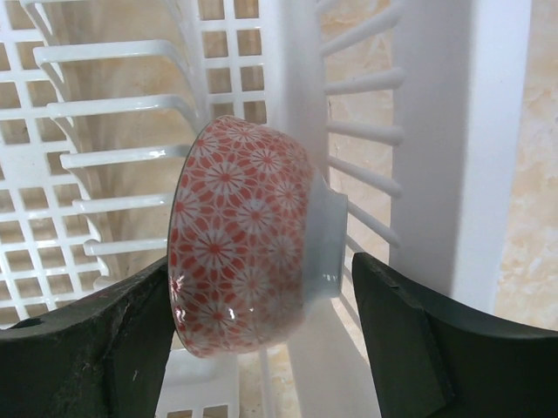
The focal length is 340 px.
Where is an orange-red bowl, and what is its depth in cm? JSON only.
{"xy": [240, 235], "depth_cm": 10.7}
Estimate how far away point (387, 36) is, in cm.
21.3
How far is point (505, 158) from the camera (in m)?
0.091
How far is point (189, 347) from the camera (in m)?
0.113
